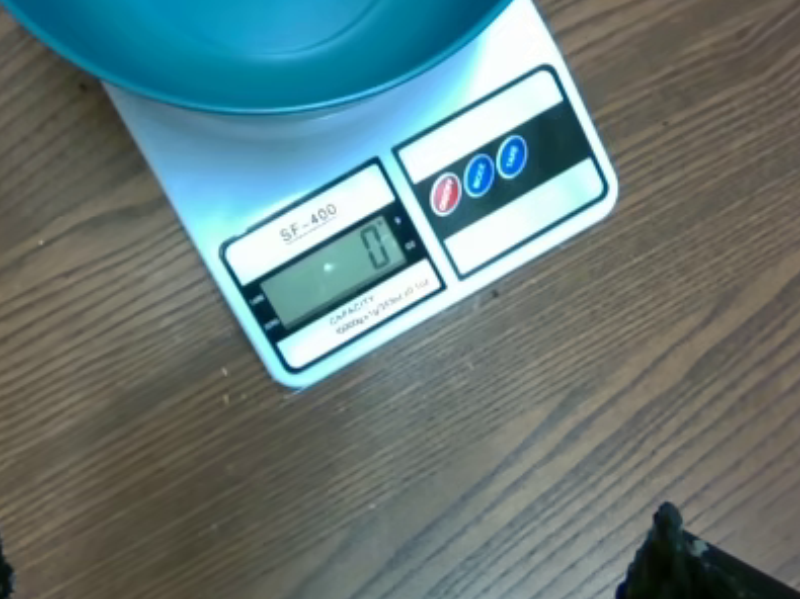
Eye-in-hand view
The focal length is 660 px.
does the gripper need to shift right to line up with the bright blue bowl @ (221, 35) No
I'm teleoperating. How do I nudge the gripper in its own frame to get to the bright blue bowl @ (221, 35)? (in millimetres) Left: 36 millimetres, up: 62 millimetres and forward: 170 millimetres
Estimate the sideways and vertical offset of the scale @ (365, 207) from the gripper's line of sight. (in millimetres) Right: 13 millimetres and up: 4 millimetres
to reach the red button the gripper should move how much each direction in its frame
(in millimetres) Right: 43 millimetres, up: 9 millimetres and forward: 170 millimetres
